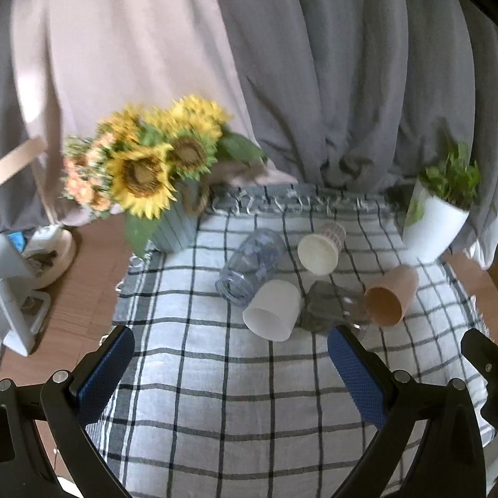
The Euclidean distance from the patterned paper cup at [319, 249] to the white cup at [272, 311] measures 152mm.
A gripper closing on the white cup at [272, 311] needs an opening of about 62mm.
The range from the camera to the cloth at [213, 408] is 249mm.
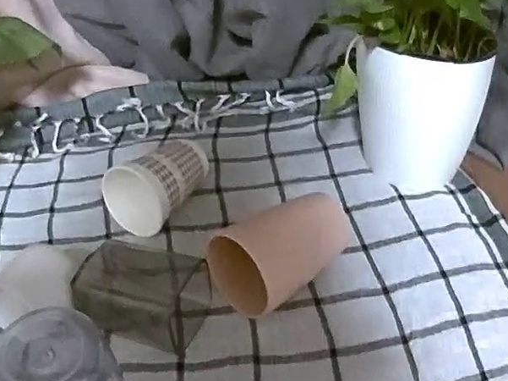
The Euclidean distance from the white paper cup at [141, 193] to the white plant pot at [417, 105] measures 263mm.
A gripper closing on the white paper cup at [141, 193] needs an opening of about 59mm.
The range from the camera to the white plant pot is 429mm.
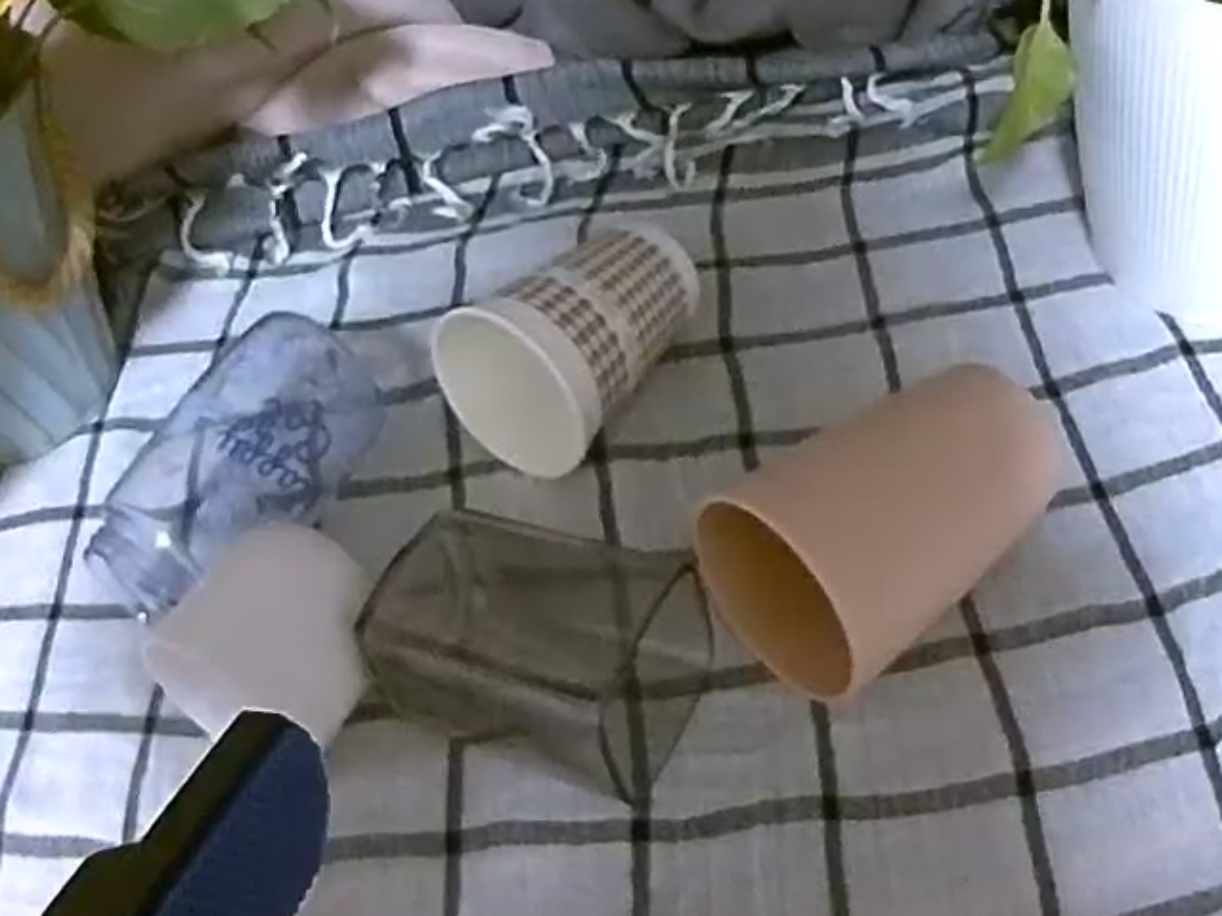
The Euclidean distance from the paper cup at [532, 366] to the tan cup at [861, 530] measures 141mm.
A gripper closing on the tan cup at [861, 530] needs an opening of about 65mm.
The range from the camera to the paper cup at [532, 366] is 406mm.
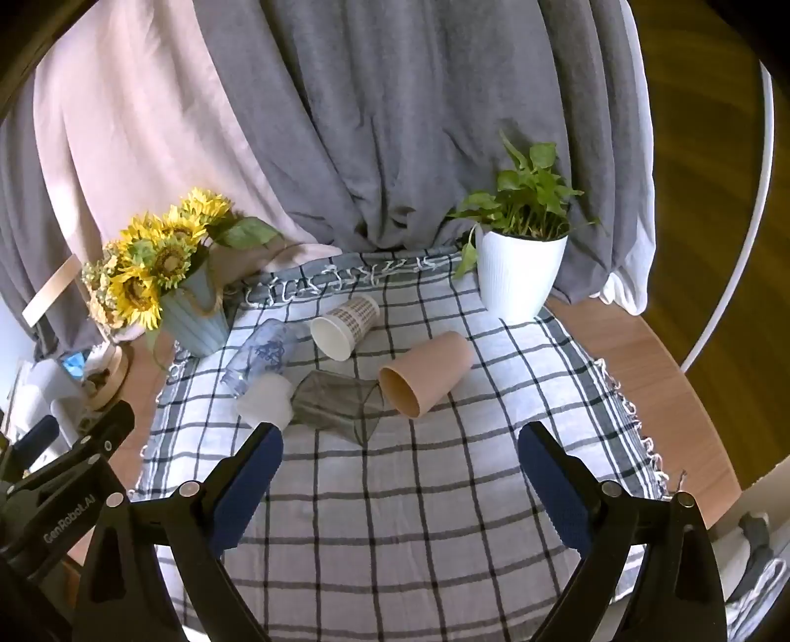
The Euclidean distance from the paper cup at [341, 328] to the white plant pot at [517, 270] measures 251mm.
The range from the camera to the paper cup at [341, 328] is 399mm.
